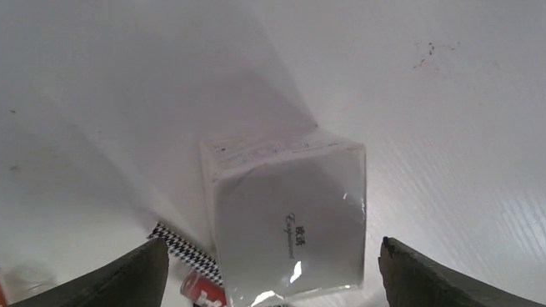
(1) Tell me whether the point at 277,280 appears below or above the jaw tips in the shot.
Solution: Below
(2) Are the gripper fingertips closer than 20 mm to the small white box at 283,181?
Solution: No
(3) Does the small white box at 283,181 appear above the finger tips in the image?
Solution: Yes
